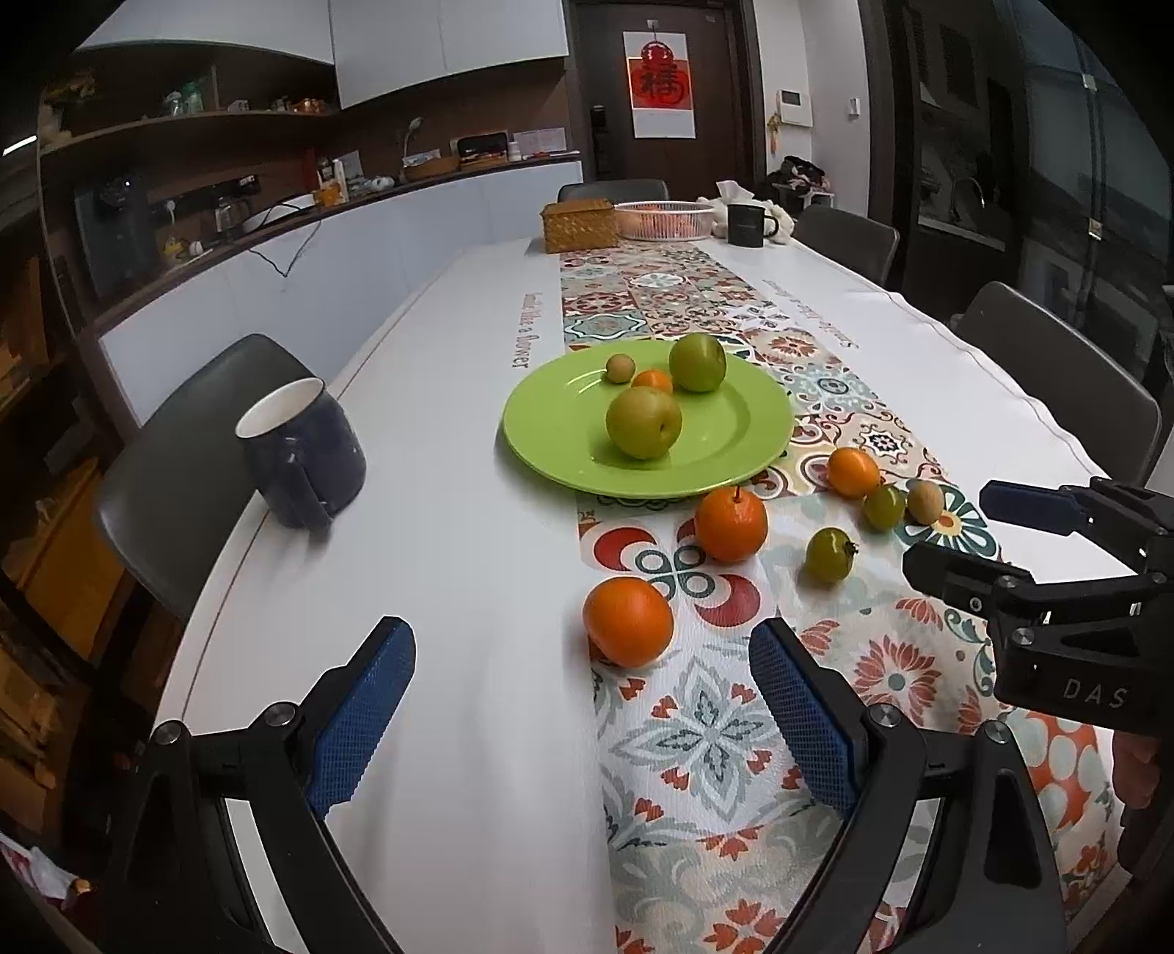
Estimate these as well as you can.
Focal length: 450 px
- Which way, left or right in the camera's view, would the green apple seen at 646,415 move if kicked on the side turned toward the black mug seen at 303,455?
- right
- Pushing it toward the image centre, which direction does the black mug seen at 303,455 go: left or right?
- right
